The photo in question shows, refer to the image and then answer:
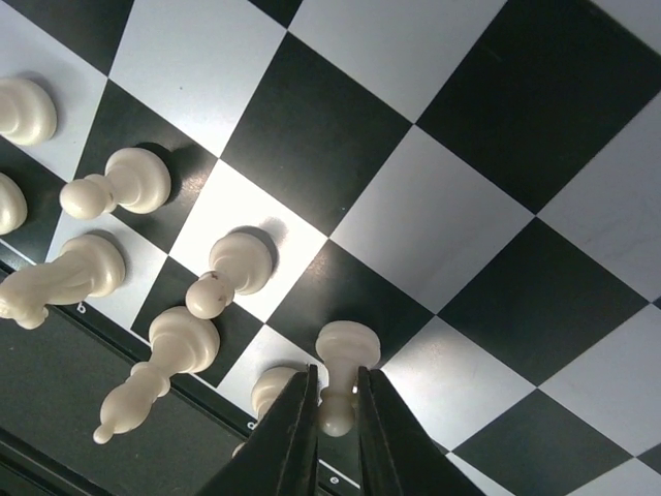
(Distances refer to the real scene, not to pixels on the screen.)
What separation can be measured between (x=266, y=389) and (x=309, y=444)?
41 millimetres

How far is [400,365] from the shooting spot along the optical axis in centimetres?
10.5

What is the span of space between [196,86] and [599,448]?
13.1 centimetres

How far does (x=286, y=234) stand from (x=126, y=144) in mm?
45

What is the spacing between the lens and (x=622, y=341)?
0.293 ft

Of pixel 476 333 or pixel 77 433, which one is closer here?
pixel 476 333

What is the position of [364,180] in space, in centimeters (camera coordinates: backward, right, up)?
(-8.8, 0.8, 1.5)

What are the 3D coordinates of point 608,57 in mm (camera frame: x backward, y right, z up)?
(-70, 50, 34)

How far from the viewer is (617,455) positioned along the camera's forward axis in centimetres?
10.1

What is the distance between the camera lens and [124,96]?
93 millimetres

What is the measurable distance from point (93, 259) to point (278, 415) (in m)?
0.069

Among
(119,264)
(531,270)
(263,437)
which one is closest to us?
(263,437)

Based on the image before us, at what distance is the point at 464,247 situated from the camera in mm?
89

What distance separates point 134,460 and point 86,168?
0.440 feet

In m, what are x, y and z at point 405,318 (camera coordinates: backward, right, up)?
(-0.099, 0.019, -0.017)

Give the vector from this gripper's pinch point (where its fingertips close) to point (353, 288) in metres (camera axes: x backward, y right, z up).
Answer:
(-0.003, 0.004, 0.024)

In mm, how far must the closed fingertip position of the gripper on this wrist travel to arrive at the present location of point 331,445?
37

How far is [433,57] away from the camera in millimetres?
76

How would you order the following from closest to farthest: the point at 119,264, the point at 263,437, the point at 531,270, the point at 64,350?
the point at 263,437, the point at 531,270, the point at 119,264, the point at 64,350

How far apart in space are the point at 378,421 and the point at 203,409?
8.1cm

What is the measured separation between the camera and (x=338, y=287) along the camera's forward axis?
0.100 meters

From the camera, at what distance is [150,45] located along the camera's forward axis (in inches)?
3.43

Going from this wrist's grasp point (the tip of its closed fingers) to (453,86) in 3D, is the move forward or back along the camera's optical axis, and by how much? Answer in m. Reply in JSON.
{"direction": "back", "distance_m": 0.018}

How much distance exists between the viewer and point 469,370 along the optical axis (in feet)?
0.331

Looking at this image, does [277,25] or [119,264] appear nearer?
[277,25]

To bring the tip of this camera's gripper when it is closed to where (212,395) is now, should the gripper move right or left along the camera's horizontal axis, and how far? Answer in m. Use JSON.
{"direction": "left", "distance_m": 0.038}

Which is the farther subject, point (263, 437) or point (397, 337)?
point (397, 337)
